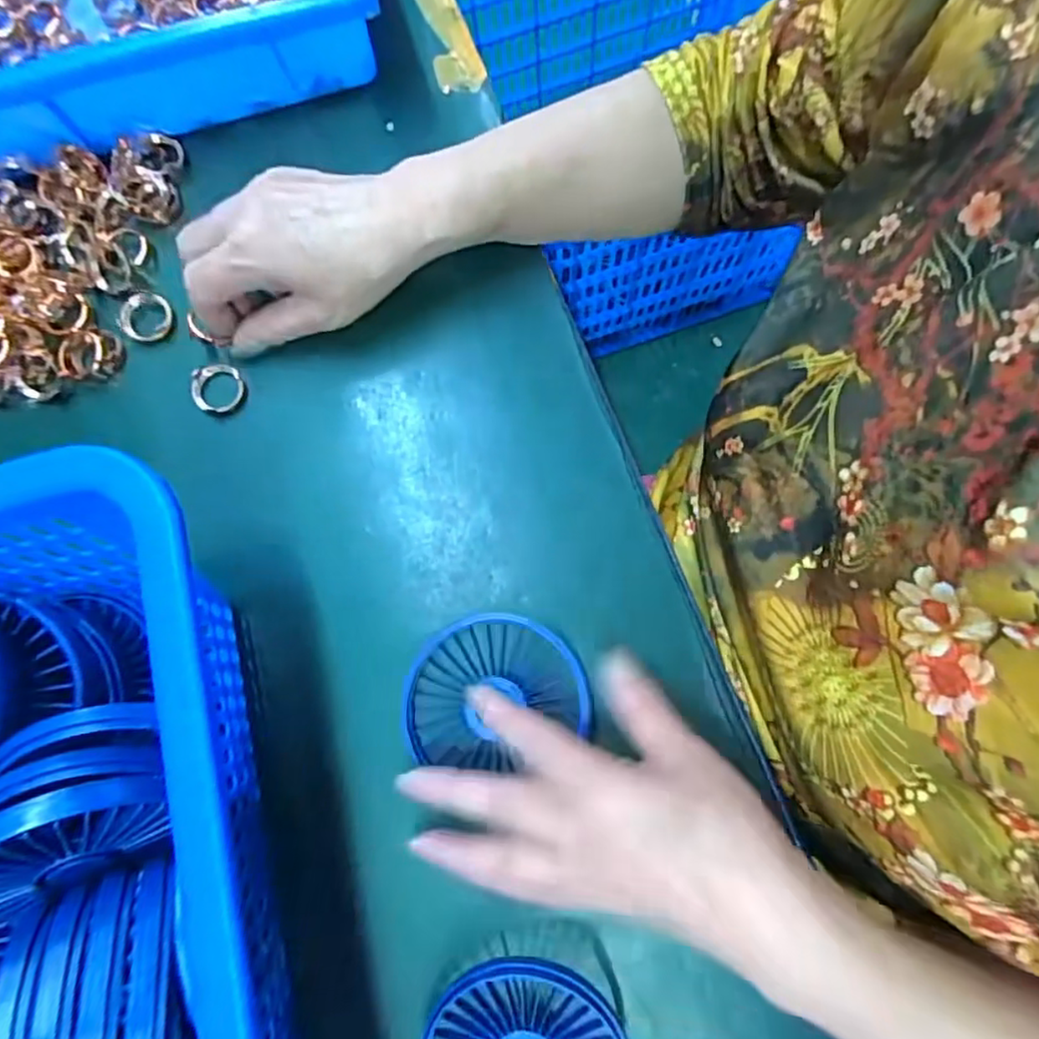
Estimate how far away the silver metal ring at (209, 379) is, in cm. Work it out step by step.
Edges: (190, 390), (248, 390)
Real size ≈ 3.1 cm
Size in the image = 248 − 190 = 58 px
Focal length ≈ 630 px
Distance = focal length × real size / size in the image = 630 × 3.1 / 58 = 33.7 cm
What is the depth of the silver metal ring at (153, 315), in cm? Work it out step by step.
Edges: (117, 318), (175, 318)
Real size ≈ 3.2 cm
Size in the image = 175 − 117 = 58 px
Distance = focal length × real size / size in the image = 630 × 3.2 / 58 = 34.8 cm
